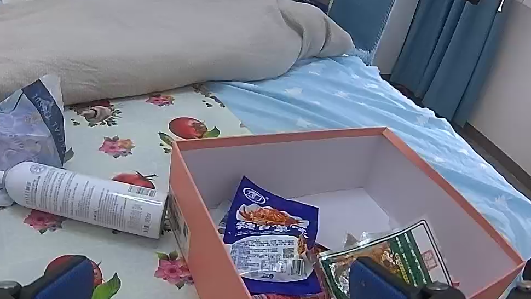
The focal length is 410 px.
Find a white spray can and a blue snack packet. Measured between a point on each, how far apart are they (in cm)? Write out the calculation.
White spray can: at (106, 203), depth ≈ 46.9 cm
Blue snack packet: at (270, 233), depth ≈ 46.4 cm
Offset in the image plane ≈ 19.5 cm
Depth offset = 46.9 - 46.4 = 0.5 cm
Distance = √(offset in the image plane² + depth offset²) = √(19.5² + 0.5²) = 19.5 cm
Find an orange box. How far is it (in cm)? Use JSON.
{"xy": [364, 180], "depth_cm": 64.1}
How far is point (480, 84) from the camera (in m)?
2.054
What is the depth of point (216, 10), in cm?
94.1
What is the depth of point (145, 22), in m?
0.842
